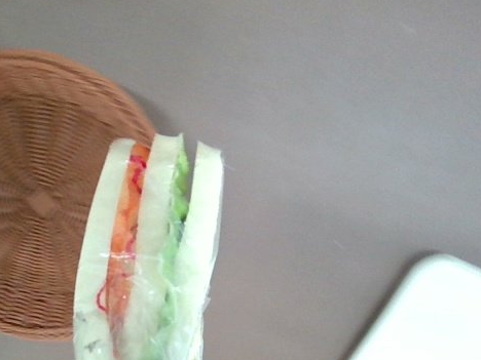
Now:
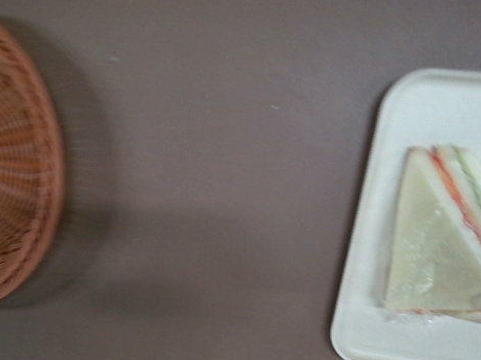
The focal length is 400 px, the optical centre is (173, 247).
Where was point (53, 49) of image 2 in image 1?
hidden
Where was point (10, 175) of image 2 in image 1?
hidden
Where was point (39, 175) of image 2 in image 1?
hidden
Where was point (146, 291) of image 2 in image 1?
hidden
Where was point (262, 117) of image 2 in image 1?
[327, 251]
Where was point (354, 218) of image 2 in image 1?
[362, 338]
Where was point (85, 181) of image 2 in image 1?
hidden
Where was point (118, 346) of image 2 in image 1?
out of view
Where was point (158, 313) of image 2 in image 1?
out of view
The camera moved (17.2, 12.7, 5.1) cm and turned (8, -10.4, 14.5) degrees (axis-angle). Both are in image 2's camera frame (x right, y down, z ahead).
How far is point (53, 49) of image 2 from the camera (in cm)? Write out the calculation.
In image 1: hidden, so can't triangulate
Depth ~ 36.8 cm
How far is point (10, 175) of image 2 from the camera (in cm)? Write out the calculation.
In image 1: hidden, so can't triangulate
Depth ~ 38.7 cm
